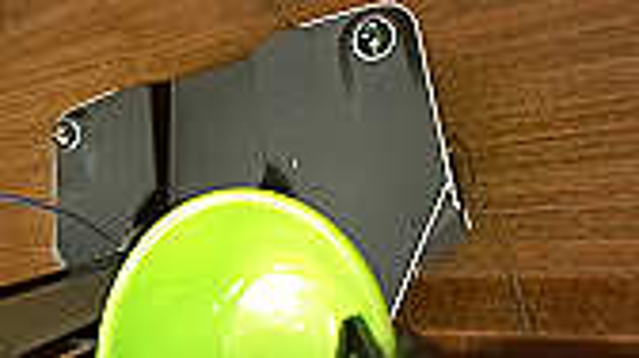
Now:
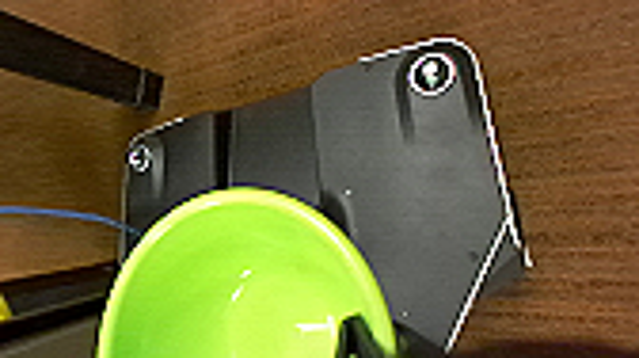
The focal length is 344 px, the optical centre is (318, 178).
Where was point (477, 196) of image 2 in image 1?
[418, 161]
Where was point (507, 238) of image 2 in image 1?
[446, 203]
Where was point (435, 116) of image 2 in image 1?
[378, 82]
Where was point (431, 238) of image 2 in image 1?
[376, 205]
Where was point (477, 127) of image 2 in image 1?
[419, 93]
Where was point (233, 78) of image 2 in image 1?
[173, 47]
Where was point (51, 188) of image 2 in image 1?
out of view
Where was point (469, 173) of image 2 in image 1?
[411, 139]
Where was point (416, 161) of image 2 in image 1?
[360, 130]
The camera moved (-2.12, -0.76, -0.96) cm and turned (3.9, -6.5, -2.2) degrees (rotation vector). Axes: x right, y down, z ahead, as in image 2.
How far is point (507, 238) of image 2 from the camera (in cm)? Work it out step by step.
Match in image 1: (446, 203)
Lens distortion: small
Without the rotation = (446, 203) rotated by (-3.9, 6.5, 2.2) degrees = (492, 235)
Disparity in x = 492 - 507 = -15 px
Pixels from centre = 492 - 318 = 174 px
Depth = (focal length * move right - pixels from centre * move ahead) / disparity = (344 * (-2.12) - 174 * (-0.96)) / (-15) = (-729.28 - (-167.04)) / (-15) = -562.24 / (-15) = 37.5 cm
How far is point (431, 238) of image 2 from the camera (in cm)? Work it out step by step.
Match in image 1: (376, 205)
Lens distortion: small
Without the rotation = (376, 205) rotated by (-3.9, 6.5, 2.2) degrees = (416, 233)
Disparity in x = 416 - 431 = -15 px
Pixels from centre = 416 - 318 = 98 px
Depth = (focal length * move right - pixels from centre * move ahead) / disparity = (344 * (-2.12) - 98 * (-0.96)) / (-15) = (-729.28 - (-94.08)) / (-15) = -635.2 / (-15) = 42.3 cm
